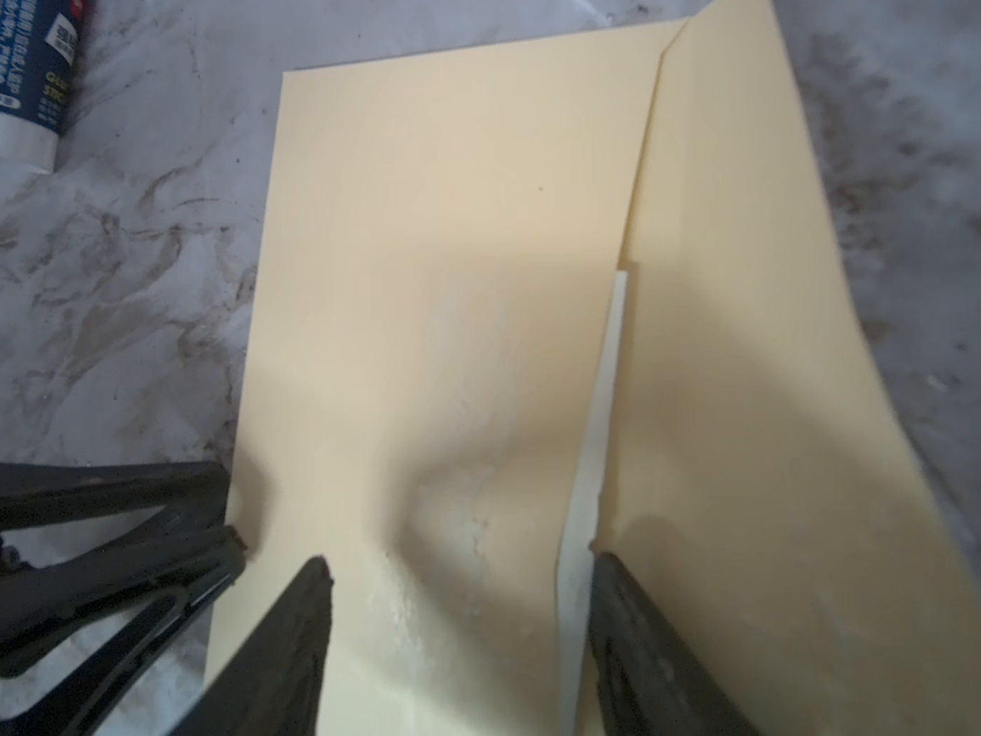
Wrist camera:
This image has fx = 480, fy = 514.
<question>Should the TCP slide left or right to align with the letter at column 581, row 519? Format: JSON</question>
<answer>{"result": "right"}</answer>
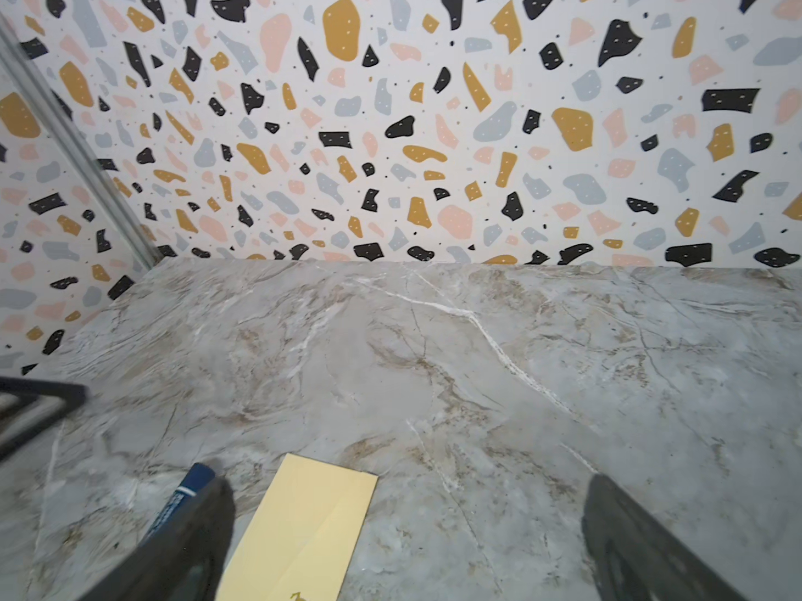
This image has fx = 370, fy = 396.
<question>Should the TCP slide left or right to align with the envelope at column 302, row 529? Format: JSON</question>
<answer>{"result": "left"}</answer>
